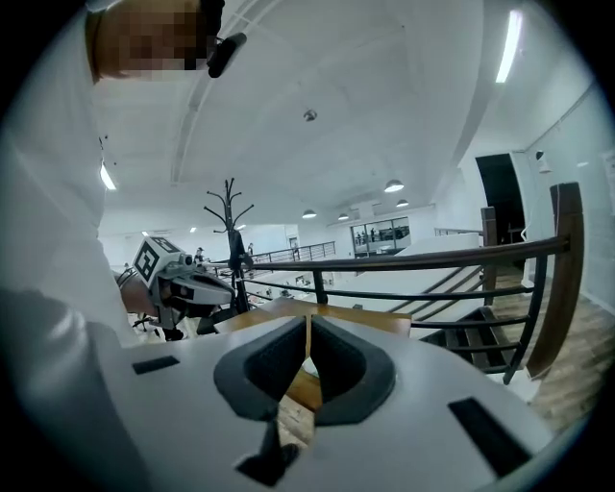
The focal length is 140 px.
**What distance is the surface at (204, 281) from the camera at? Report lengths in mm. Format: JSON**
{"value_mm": 247}

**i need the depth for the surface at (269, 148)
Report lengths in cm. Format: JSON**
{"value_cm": 310}

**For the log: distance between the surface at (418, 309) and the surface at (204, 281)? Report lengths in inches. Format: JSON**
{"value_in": 102}

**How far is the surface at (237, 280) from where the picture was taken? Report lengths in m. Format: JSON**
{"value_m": 1.03}

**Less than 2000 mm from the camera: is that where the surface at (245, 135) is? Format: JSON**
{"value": false}

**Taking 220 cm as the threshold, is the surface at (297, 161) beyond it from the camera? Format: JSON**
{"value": true}

